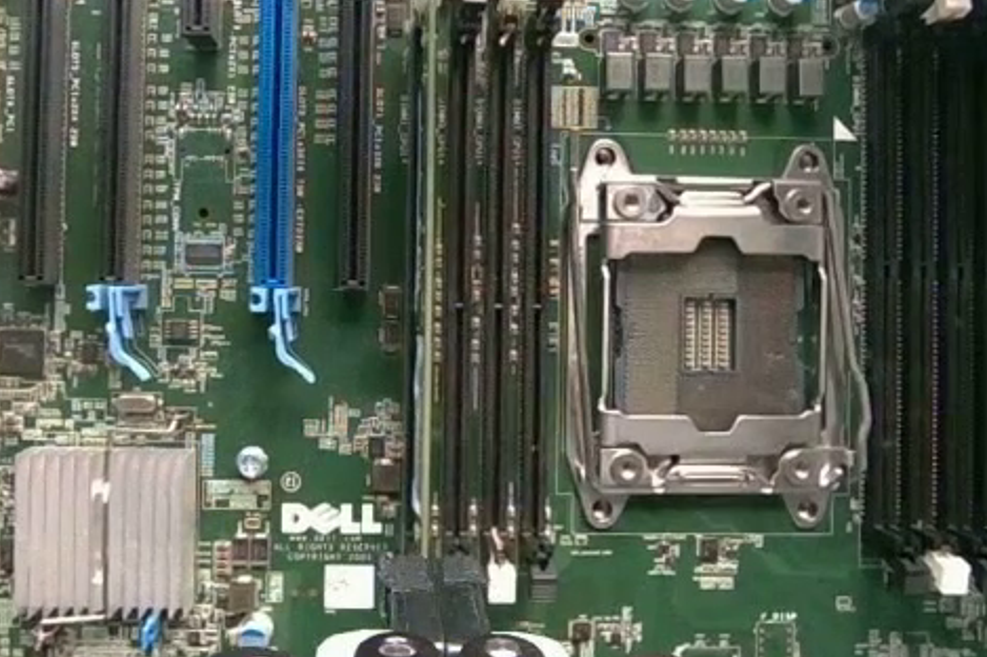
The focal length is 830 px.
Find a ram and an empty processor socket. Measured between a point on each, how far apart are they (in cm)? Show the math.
Ram: pixel (426, 266), depth ≈ 19.8 cm
Empty processor socket: pixel (710, 314), depth ≈ 22.4 cm
Difference in the image plane ≈ 7.9 cm
Depth difference = 22.4 − 19.8 = 2.6 cm
Total distance = √(difference in the image plane² + depth difference²) = √(7.9² + 2.6²) = 8.3 cm
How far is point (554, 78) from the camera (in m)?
0.226
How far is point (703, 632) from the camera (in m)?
0.224
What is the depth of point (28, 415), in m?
0.220
